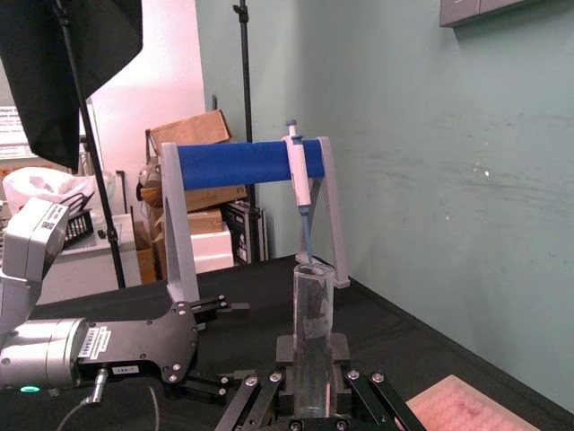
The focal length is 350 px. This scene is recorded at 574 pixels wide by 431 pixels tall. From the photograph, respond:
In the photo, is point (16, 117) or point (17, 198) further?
point (16, 117)

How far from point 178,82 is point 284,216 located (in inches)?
57.99

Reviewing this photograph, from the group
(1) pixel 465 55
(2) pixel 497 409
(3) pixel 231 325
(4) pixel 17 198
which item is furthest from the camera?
(4) pixel 17 198

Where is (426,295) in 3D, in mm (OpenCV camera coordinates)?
(353, 194, 914)

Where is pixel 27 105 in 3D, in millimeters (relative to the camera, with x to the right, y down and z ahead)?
(-668, -294, 887)

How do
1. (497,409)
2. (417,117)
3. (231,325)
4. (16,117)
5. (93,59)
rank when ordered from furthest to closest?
(16,117)
(93,59)
(417,117)
(231,325)
(497,409)

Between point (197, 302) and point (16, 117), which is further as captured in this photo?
point (16, 117)

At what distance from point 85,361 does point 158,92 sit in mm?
2465

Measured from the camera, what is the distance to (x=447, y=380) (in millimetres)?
346

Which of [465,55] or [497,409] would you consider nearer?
[497,409]

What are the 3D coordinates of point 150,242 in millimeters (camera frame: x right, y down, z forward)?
(-840, 130, 2110)

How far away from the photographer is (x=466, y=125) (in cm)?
73.6

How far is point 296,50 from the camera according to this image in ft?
4.260

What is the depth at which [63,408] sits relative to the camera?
15.92 inches

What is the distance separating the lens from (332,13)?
1.075m

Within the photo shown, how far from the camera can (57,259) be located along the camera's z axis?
1064 mm

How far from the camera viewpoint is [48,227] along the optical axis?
0.725ft

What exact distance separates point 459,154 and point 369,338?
0.476 m

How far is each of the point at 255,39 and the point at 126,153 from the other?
1.328 meters

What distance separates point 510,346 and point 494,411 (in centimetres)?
51.0

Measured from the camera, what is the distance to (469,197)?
2.477 feet

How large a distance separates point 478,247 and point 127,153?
2.326 meters

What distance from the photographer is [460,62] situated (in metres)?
0.724
